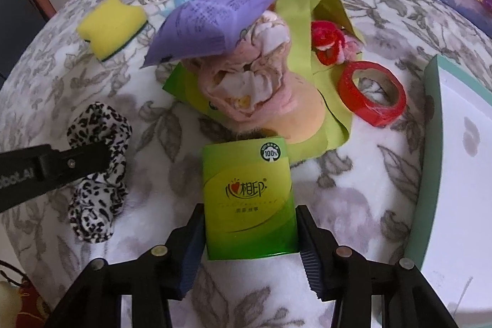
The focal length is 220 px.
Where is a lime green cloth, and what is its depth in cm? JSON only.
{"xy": [309, 7], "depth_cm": 12.1}
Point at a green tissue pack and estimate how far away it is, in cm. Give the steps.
Location: (249, 200)
Opposite edges: (204, 204), (293, 194)
Size in pixels = √((293 - 204)² + (204 - 194)²) = 90 px
Real size ≈ 4.5 cm
Depth = focal length · real size / size in pixels = 220 · 4.5 / 90 = 11.0 cm
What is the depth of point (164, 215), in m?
0.141
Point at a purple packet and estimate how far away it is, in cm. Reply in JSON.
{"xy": [213, 21], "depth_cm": 9.7}
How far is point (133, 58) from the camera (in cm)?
20.1
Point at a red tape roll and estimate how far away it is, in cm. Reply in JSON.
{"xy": [372, 93], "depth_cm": 15.9}
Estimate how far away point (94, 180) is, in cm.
11.8
